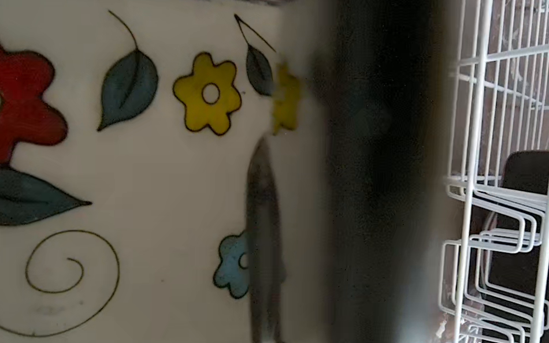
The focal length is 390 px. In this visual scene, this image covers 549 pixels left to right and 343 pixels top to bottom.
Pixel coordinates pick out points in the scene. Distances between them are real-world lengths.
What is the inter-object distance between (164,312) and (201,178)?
0.059 m

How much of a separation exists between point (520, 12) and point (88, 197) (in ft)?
1.615

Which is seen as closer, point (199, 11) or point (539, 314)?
point (199, 11)

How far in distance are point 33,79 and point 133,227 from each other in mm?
60

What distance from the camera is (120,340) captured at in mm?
161

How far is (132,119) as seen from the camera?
0.160m

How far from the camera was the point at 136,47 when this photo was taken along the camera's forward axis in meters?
0.156

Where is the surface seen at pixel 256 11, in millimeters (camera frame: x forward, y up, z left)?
(186, 68, 7)

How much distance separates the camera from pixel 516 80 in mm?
451

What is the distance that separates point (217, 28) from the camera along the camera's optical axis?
176mm

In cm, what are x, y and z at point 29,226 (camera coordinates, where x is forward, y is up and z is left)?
(13.8, -1.8, 8.3)

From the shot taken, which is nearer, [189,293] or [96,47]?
[96,47]

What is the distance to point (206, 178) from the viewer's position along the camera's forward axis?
18.4 centimetres

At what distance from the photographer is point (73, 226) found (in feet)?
0.484

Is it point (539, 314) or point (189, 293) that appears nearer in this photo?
point (189, 293)

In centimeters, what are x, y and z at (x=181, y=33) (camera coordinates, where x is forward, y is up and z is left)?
(16.6, 5.2, 3.7)

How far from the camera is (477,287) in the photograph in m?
0.394

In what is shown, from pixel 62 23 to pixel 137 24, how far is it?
0.083 ft

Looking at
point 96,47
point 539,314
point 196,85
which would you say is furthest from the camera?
point 539,314

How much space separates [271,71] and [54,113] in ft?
0.328

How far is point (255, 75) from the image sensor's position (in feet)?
0.643

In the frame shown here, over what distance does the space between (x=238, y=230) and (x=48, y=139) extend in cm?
9.1

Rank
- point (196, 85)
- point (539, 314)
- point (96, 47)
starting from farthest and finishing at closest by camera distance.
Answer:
point (539, 314) → point (196, 85) → point (96, 47)
